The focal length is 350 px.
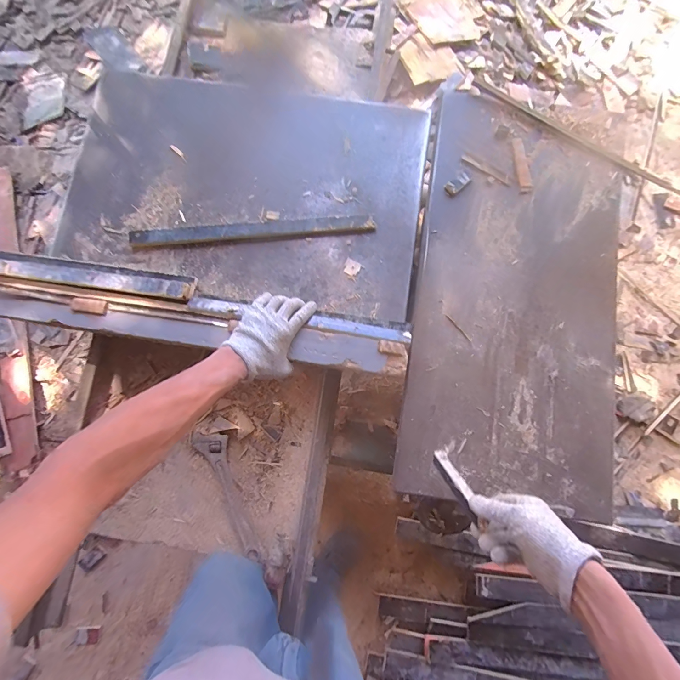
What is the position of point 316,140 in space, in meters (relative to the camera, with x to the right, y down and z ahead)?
(-0.049, -0.421, 0.732)

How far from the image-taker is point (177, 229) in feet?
2.352

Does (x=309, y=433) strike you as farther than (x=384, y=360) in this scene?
Yes

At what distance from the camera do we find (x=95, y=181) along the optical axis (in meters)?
0.761

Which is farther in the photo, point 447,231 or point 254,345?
point 447,231

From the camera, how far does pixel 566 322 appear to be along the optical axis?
0.662m

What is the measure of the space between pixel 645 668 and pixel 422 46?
1.682m

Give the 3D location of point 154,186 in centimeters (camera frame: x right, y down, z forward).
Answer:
(-40.0, -32.9, 74.5)

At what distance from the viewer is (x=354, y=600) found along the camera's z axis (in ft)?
4.321

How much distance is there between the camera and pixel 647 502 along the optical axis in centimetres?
131.7

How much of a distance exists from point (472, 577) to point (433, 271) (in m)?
1.218

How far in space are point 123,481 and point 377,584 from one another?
4.306ft

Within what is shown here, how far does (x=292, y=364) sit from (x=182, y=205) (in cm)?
43.0

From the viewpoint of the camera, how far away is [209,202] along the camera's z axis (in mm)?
733

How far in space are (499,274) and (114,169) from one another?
85.2 cm

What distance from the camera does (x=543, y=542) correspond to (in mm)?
378

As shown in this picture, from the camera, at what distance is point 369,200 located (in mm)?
708

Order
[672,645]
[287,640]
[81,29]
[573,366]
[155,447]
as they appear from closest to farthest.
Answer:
[155,447], [287,640], [573,366], [672,645], [81,29]

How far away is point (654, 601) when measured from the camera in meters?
1.205

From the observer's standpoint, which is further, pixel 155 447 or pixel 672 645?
pixel 672 645

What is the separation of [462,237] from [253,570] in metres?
0.766

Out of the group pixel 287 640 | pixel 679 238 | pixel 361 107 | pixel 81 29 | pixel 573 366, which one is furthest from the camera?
pixel 81 29

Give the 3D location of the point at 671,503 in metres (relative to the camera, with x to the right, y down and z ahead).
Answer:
(1.254, 0.619, 1.310)
